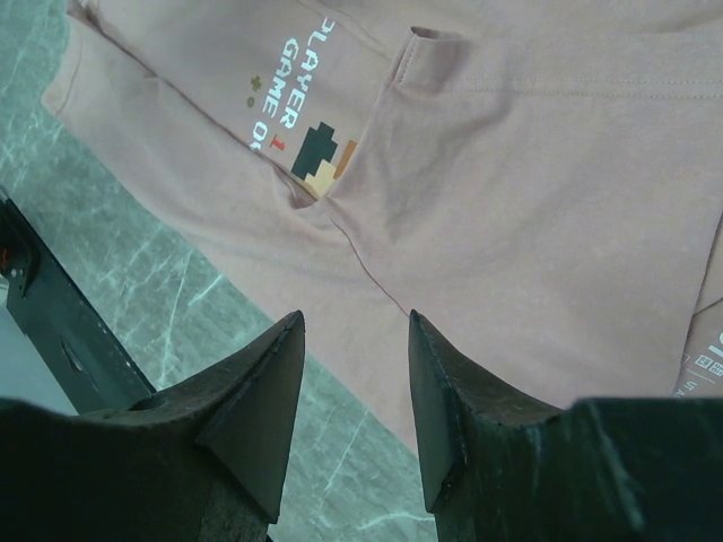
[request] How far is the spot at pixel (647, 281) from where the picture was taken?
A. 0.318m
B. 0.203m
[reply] B.
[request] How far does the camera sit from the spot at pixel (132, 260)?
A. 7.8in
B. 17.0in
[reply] B.
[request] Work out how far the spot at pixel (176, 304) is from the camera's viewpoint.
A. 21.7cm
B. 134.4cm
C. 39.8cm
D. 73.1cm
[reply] C.
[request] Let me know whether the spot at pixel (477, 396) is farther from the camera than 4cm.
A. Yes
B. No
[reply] A.
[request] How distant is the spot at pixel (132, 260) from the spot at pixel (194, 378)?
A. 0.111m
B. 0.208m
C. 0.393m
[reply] C.
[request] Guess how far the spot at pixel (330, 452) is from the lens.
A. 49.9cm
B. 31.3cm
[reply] B.
